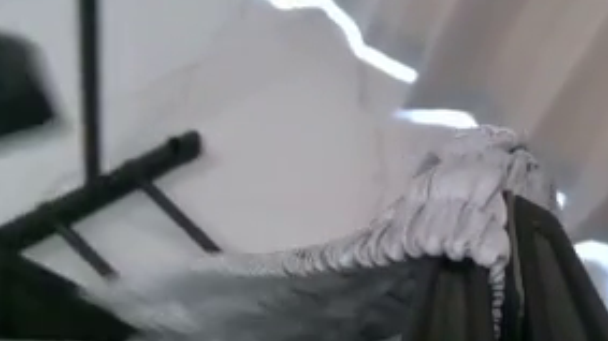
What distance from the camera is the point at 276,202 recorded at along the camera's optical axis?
1.216 metres

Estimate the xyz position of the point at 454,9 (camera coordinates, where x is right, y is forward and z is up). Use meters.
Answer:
(0.270, 1.235, 0.287)

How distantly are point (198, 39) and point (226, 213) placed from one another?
414 millimetres

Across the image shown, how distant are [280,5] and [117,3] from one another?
32.5cm

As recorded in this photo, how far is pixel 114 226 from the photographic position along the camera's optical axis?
1.121 metres

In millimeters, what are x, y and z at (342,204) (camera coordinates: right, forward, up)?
(71, 1242, -63)

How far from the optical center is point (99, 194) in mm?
1115

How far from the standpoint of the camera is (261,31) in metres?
1.484

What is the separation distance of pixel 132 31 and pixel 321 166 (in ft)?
1.442

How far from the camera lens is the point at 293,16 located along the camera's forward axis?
5.041 feet

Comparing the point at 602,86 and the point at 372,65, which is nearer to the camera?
the point at 602,86

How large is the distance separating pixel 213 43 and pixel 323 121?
0.265m

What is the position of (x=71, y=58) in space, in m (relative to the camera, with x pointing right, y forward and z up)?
(-0.393, 1.313, 0.189)

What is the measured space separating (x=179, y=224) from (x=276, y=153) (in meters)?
0.234

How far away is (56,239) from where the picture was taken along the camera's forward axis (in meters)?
1.081

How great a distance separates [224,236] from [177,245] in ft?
0.246

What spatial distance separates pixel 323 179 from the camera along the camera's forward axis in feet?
4.169

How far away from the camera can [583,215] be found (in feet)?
3.971

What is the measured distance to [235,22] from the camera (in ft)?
4.858

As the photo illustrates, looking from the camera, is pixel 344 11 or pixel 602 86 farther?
pixel 344 11
